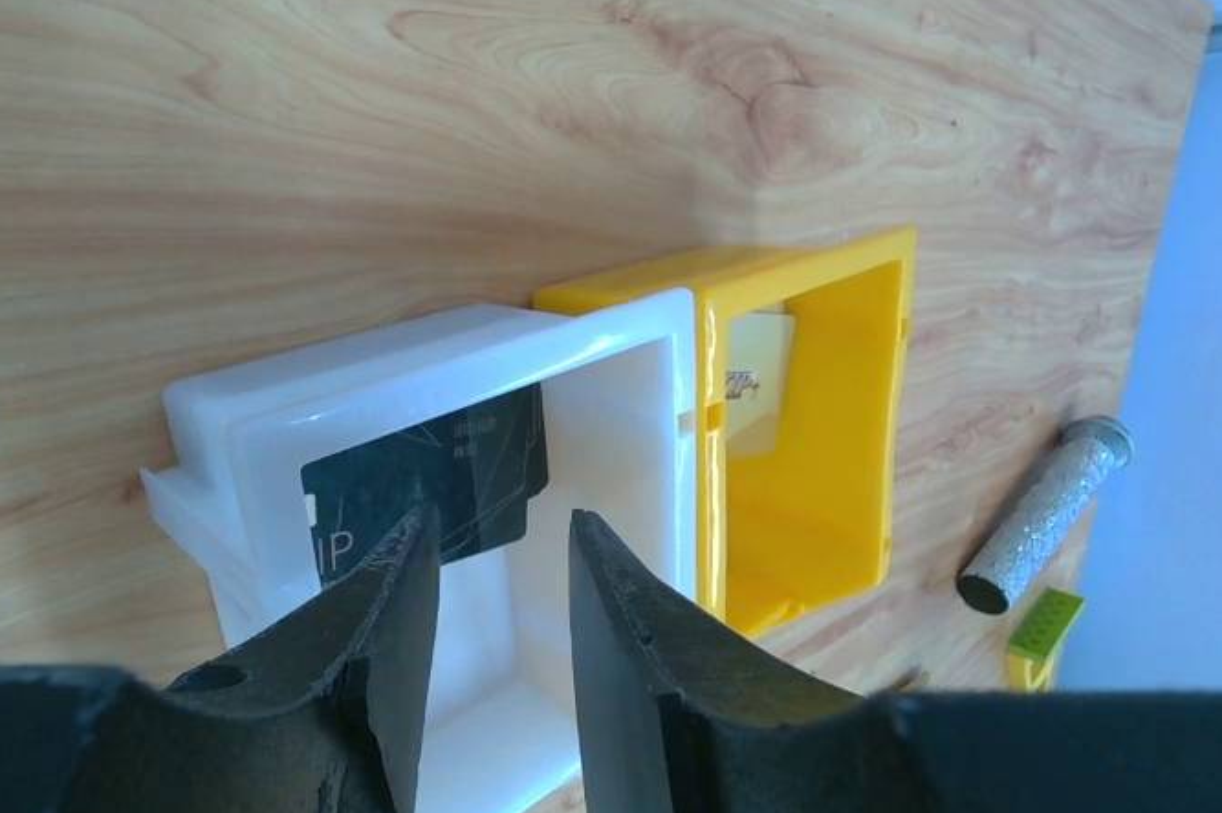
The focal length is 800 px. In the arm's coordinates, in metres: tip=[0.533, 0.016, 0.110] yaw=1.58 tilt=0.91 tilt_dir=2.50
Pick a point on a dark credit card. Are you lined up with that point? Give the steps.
Dark credit card: pixel (460, 462)
Going straight down, the gripper lands at: (363, 461)
Error right in the image ≈ 0.032 m
Error up in the image ≈ -0.005 m
Image right, in the arm's axes = (cos(yaw), sin(yaw)) = (cos(1.58), sin(1.58)) = (-0.009, 1.000)
Image up, in the arm's axes = (-sin(yaw), cos(yaw)) = (-1.000, -0.009)
Move = error right × image right + error up × image up = 0.032 × (-0.009, 1.000) + (-0.005) × (-1.000, -0.009) = (0.005, 0.032) m
New position = tip + move = (0.533, 0.016) + (0.005, 0.032) = (0.538, 0.048) m
Length of the move = √(0.005² + 0.032²) = 0.032 m
Lined up (within 0.02 m)? 0.032 ≥ 0.02, so no
